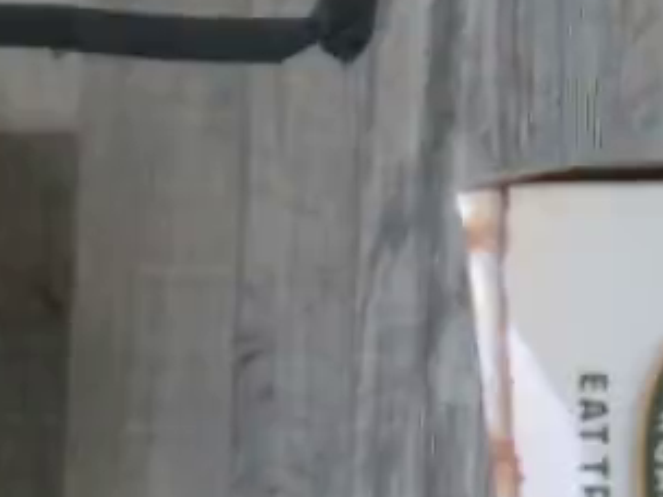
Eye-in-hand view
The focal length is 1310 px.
The point at 483,485 sits 518 mm from the camera.
The distance separating the point at 18,164 and the point at 535,14 is roughly 218 mm.
In this image, the depth of the point at 18,164 is roughly 551 mm.
The direct distance between the point at 328,46 and the point at 496,129 works out to 77 mm.
The Euclidean distance from the point at 214,147 to the point at 404,64 measures 84 mm.
The point at 214,147 sits 539 mm from the camera.
